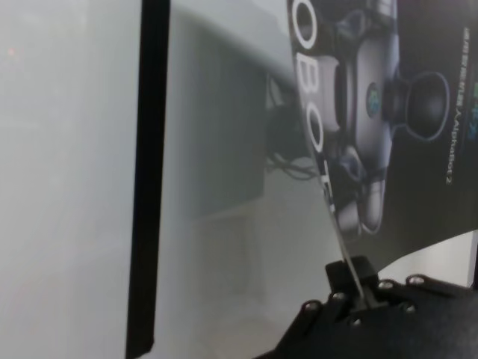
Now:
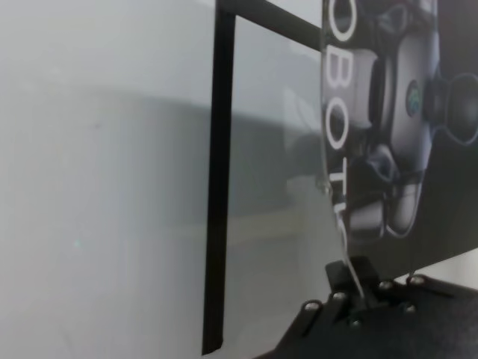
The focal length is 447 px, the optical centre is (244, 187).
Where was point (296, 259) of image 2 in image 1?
[242, 253]
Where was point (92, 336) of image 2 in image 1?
out of view
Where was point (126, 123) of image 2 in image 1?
[9, 67]
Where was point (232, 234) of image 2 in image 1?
[164, 224]
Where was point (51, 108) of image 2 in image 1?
out of view
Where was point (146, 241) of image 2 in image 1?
[40, 234]
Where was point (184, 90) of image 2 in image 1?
[97, 31]
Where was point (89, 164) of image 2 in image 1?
out of view
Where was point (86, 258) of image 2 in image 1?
out of view
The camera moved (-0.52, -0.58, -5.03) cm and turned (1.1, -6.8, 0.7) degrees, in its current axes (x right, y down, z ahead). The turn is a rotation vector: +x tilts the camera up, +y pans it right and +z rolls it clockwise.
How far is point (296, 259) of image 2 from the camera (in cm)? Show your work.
In image 1: (242, 253)
Lens distortion: small
Without the rotation = (242, 253) rotated by (-1.1, 6.8, -0.7) degrees = (296, 262)
Parallax in y = 262 - 259 = 3 px, too small to triangulate
Estimated depth: about 30.2 cm
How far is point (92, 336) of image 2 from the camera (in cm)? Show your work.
In image 1: out of view, so can't triangulate
Estimated depth: about 20.7 cm
